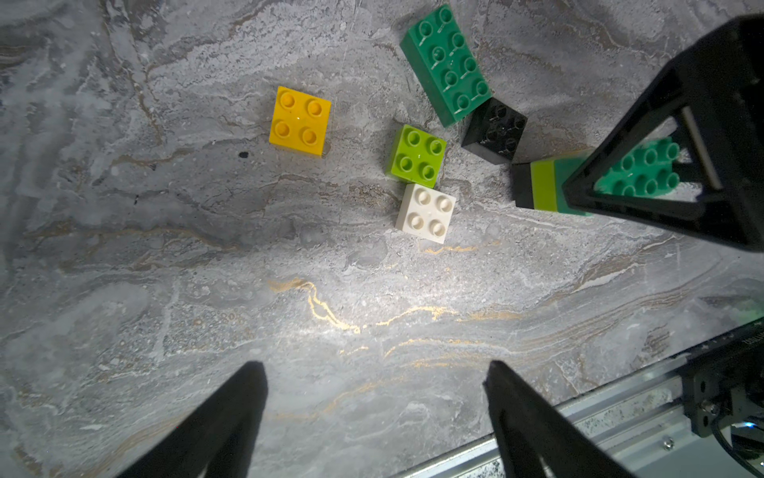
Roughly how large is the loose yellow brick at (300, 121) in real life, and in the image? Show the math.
True size ≈ 3.2 cm
Edges: (273, 116), (327, 126)
Size in pixels = sqrt((327 - 273)^2 + (126 - 116)^2) = 55 px
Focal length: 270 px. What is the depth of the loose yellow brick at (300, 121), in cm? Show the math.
Distance from the camera = focal length * true size / size in pixels = 270 * 3.2 / 55 = 15.7 cm
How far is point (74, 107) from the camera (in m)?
0.16
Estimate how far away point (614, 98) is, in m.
0.22
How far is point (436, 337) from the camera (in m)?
0.22
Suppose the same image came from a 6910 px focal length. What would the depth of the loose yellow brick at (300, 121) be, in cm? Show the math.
Distance from the camera = focal length * true size / size in pixels = 6910 * 3.2 / 55 = 402.0 cm
